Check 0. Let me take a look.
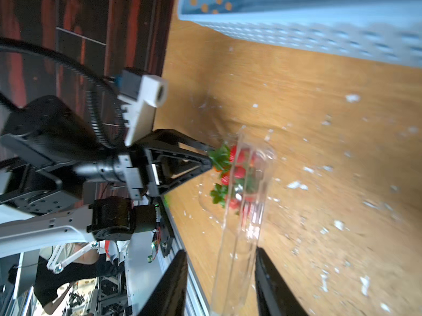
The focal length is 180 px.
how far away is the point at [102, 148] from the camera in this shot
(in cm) 24 cm.
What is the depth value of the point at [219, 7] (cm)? 23 cm.
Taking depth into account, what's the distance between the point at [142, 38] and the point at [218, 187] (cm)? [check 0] 56 cm.
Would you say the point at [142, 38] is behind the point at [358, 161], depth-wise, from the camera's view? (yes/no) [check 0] Yes.
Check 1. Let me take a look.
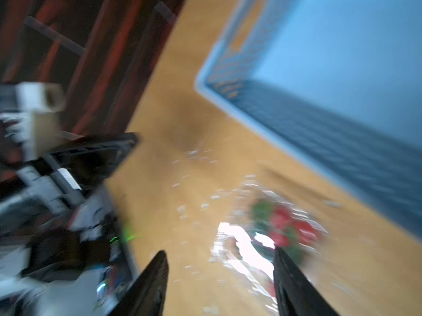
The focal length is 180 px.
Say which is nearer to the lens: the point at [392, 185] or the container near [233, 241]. The point at [392, 185].
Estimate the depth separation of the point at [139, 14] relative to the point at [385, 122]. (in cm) 34 cm.
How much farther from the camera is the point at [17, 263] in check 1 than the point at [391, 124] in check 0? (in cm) 19 cm.
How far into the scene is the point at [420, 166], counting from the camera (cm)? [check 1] 16 cm.
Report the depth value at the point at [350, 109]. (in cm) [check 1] 20 cm.
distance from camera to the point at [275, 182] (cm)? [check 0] 19 cm.
